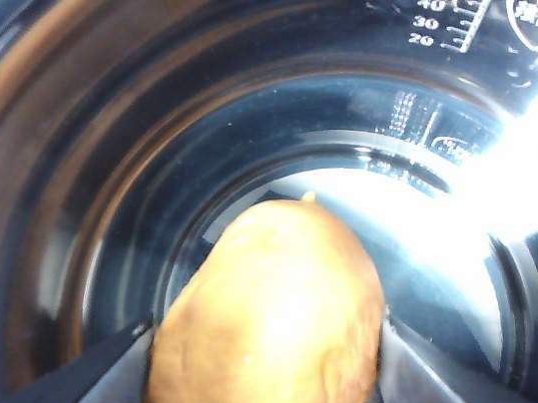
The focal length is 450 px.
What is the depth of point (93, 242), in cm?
15.6
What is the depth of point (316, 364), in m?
0.105
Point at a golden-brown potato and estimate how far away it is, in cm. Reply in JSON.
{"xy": [267, 338], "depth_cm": 10.5}
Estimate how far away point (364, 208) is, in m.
0.182
